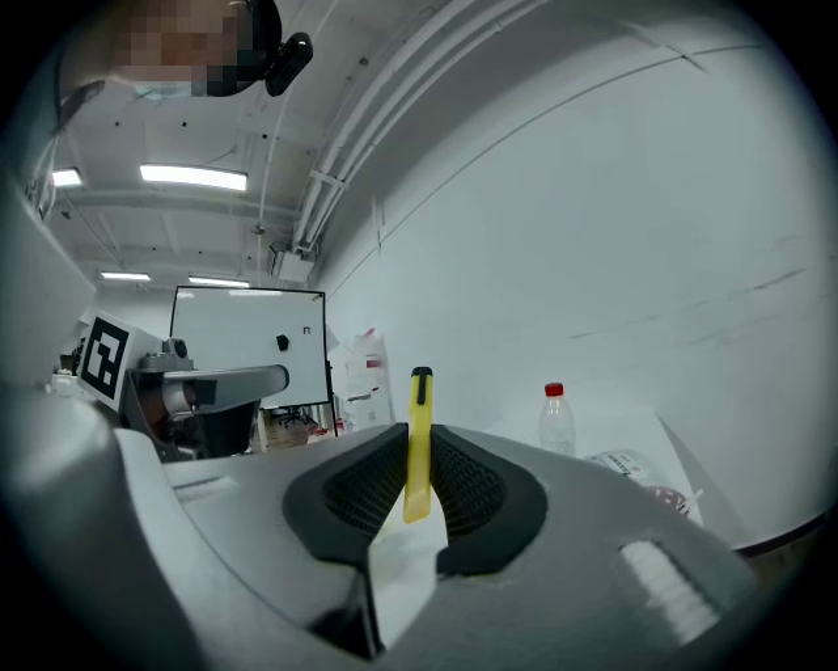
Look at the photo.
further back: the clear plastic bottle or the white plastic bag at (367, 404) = white plastic bag
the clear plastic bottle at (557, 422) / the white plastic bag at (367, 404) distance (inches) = 49.1
